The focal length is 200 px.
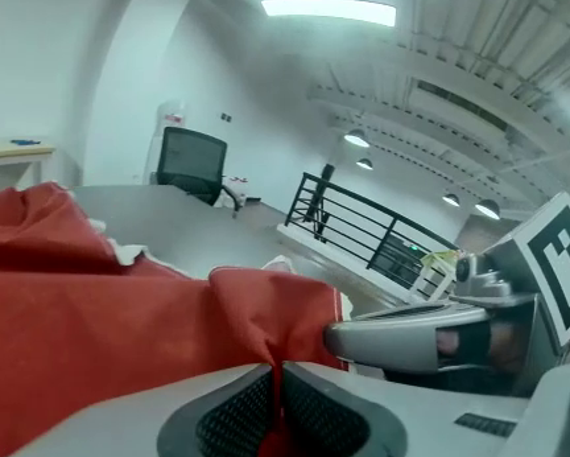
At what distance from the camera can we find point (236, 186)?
3415mm

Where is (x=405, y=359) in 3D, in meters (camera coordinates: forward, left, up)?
(0.082, -0.065, -0.067)

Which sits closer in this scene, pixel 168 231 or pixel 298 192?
pixel 168 231

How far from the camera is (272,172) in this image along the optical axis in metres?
4.343

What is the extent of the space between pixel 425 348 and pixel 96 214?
0.477 metres

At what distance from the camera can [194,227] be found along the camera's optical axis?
1.262 feet

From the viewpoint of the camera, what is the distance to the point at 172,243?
11.93 inches

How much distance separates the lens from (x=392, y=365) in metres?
0.085

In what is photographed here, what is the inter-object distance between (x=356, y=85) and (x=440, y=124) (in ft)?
5.667

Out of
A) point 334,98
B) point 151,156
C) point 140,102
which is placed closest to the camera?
point 140,102

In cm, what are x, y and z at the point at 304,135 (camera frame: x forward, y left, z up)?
(467.7, -46.0, 225.0)

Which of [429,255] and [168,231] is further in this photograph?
[429,255]

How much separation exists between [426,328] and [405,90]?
404.3cm

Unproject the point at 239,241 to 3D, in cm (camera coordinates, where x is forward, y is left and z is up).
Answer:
(40.6, 9.4, -2.5)

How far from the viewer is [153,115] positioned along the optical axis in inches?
73.38

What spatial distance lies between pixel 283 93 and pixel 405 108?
2.332m

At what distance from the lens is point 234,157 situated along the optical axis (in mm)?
3268

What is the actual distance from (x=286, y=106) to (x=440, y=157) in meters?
4.101

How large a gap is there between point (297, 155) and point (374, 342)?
16.842ft

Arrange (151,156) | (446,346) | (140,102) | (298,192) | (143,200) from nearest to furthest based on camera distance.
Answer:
(446,346) → (143,200) → (140,102) → (151,156) → (298,192)

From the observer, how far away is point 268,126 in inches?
140.71

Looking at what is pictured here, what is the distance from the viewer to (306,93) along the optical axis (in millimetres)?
3975

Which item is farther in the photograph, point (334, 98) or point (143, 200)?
point (334, 98)
